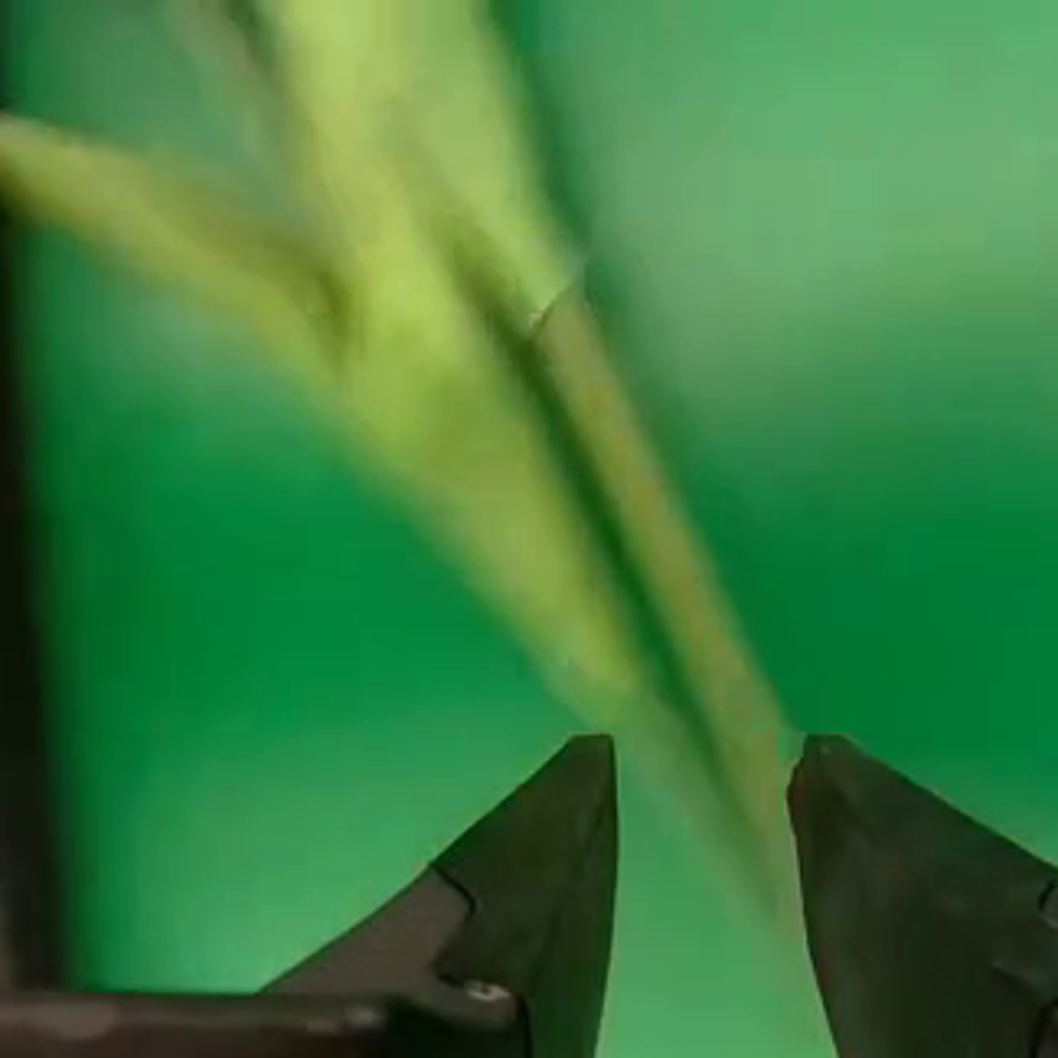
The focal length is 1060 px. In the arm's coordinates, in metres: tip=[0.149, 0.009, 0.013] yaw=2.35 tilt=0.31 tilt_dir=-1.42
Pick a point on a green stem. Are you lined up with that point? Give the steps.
Green stem: at (651, 576)
Where the gripper would land: (719, 696)
Offset right in the picture ≈ -0.009 m
Offset up in the picture ≈ 0.016 m
Picture right, in the arm's axes = (cos(yaw), sin(yaw)) = (cos(2.35), sin(2.35)) = (-0.703, 0.711)
Picture up, in the arm's axes = (-sin(yaw), cos(yaw)) = (-0.711, -0.703)
Move = offset right * picture right + offset up * picture up = -0.009 * (-0.703, 0.711) + 0.016 * (-0.711, -0.703) = (-0.005, -0.018) m
Goal = tip + move = (0.149, 0.009) + (-0.005, -0.018) = (0.144, -0.009) m
Distance to move = sqrt((-0.005)^2 + (-0.018)^2) = 0.019 m
Lined up (within 0.02 m)? 0.019 < 0.02, so yes
